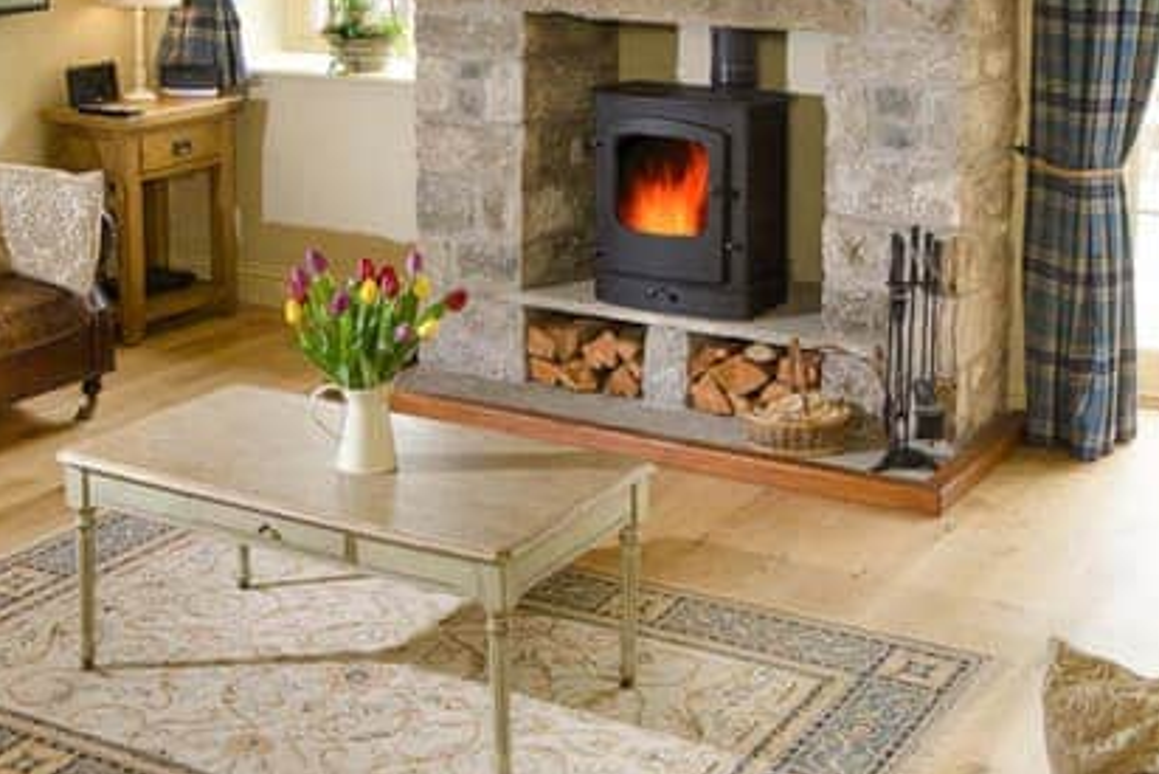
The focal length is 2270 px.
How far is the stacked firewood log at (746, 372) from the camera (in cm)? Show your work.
Opposite edges: (688, 370), (821, 385)
True size: about 38.5 cm
Size in pixels = sqrt((821 - 688)^2 + (385 - 370)^2) = 134 px
Depth = focal length * true size / size in pixels = 2270 * 38.5 / 134 = 652.2 cm
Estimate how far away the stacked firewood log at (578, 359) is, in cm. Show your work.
Opposite edges: (524, 347), (644, 363)
True size: about 36.4 cm
Size in pixels = sqrt((644 - 524)^2 + (363 - 347)^2) = 121 px
Depth = focal length * true size / size in pixels = 2270 * 36.4 / 121 = 682.9 cm
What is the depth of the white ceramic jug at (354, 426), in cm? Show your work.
Opposite edges: (353, 389), (354, 476)
True size: about 17.6 cm
Size in pixels = sqrt((354 - 353)^2 + (476 - 389)^2) = 87 px
Depth = focal length * true size / size in pixels = 2270 * 17.6 / 87 = 459.2 cm
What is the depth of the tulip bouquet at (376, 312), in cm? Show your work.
Opposite edges: (283, 304), (467, 304)
True size: about 36.7 cm
Size in pixels = 467 - 283 = 184 px
Depth = focal length * true size / size in pixels = 2270 * 36.7 / 184 = 452.8 cm
